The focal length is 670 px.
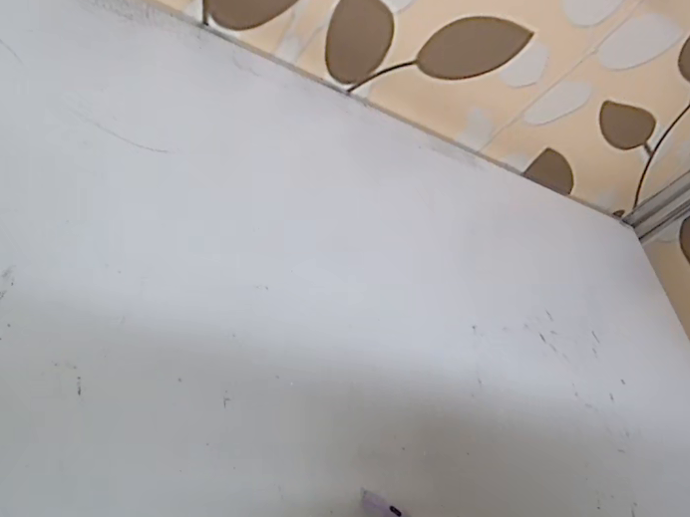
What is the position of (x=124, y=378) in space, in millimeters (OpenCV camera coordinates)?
(-114, 58, 336)

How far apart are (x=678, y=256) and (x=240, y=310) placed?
2.442 feet

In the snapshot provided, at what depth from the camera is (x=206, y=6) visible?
571mm

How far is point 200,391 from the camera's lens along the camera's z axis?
1.181 ft

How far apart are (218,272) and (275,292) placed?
4.2 centimetres

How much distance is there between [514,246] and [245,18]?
1.093ft

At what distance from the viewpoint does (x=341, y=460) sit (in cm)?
39.6

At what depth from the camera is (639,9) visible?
0.681 m

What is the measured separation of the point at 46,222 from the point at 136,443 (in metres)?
0.125

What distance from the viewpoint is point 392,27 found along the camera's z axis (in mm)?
631

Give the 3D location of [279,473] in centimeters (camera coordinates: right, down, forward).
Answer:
(-3.7, 11.1, 36.4)

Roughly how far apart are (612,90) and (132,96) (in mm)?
546

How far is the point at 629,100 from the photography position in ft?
2.563

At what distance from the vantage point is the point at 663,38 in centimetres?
71.6

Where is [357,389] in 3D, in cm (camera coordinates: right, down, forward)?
(0.7, 8.1, 43.6)

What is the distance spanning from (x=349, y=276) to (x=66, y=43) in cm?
24.6

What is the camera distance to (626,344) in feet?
2.374

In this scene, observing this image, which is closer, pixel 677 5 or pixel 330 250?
pixel 330 250

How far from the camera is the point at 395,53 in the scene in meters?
0.656

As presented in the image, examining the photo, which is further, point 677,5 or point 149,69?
point 677,5
